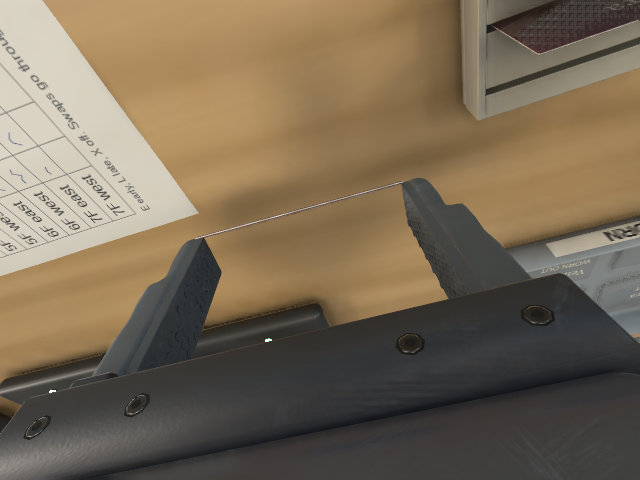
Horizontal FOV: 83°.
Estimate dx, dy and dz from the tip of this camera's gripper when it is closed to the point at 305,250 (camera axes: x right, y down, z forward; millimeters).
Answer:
(-5, 13, 124)

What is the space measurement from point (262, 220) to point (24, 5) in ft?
0.462

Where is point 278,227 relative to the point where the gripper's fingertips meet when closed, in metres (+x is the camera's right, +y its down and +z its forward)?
(-0.024, -0.005, 0.104)

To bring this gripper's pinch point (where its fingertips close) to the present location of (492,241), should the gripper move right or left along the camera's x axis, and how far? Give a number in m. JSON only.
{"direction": "right", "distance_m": 0.053}

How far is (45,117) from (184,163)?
0.232 ft

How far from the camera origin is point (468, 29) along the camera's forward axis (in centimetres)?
17.0

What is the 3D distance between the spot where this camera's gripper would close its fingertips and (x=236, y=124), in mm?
87

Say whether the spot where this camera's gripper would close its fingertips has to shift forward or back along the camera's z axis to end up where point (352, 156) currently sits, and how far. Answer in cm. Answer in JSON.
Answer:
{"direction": "forward", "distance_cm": 6.9}

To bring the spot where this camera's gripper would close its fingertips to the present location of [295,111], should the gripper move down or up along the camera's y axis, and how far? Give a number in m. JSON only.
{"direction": "up", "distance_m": 0.067}

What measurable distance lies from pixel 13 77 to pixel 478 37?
0.725 feet

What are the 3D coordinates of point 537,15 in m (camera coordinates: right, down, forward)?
(0.093, -0.096, 0.154)

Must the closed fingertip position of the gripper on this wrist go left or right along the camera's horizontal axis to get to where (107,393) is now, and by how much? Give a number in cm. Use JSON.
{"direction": "left", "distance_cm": 3.6}

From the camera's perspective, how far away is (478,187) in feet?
0.830

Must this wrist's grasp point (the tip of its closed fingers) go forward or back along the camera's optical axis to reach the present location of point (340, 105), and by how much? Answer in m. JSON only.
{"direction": "forward", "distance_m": 0.045}

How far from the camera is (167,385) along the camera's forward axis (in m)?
0.068

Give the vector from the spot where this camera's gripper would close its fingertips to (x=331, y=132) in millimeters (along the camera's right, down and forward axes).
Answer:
(13, -59, 56)

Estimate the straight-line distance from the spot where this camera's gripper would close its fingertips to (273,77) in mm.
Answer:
88

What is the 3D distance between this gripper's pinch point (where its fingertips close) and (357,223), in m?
0.115

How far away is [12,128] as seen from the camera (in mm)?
191

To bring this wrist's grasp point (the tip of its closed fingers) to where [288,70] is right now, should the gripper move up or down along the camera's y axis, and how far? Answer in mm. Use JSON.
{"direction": "up", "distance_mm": 83}
